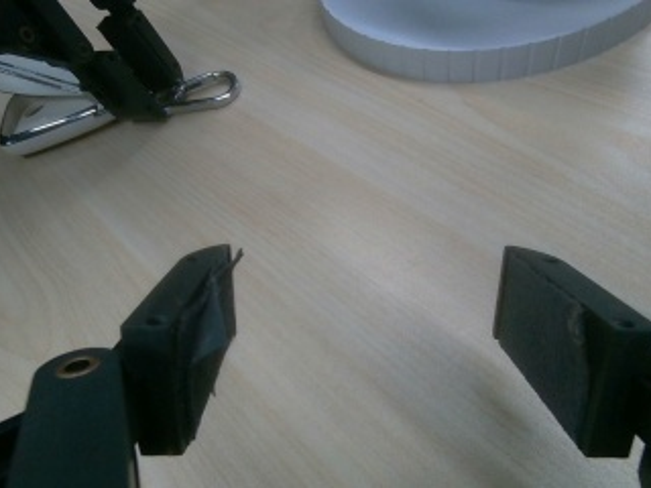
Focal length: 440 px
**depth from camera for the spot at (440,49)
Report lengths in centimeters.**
roughly 18.0 centimeters

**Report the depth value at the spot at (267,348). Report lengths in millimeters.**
roughly 146 millimeters

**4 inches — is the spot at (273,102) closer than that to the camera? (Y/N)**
N

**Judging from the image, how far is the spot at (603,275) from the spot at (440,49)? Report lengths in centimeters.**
roughly 10.7 centimeters

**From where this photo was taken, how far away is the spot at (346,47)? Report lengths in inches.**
roughly 8.3 inches

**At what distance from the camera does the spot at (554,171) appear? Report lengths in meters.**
roughly 0.155 meters

